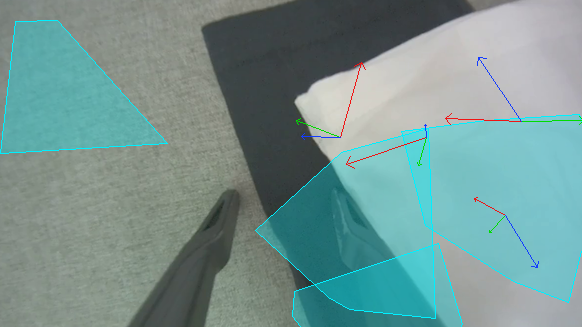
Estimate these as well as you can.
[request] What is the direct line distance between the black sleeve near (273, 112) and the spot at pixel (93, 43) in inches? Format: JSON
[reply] {"answer_in": 3.6}
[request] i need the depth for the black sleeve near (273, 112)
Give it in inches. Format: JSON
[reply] {"answer_in": 4.1}
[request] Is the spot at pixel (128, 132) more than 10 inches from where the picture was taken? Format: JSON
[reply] {"answer": false}
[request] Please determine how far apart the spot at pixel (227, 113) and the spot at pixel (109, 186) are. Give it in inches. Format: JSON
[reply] {"answer_in": 2.4}
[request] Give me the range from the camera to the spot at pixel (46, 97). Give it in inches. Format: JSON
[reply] {"answer_in": 4.3}
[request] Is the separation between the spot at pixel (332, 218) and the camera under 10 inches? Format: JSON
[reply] {"answer": true}
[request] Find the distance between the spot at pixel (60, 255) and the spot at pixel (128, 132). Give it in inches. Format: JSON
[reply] {"answer_in": 2.5}
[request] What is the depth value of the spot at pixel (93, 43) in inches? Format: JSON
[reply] {"answer_in": 4.3}
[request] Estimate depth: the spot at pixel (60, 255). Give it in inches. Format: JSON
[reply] {"answer_in": 4.2}
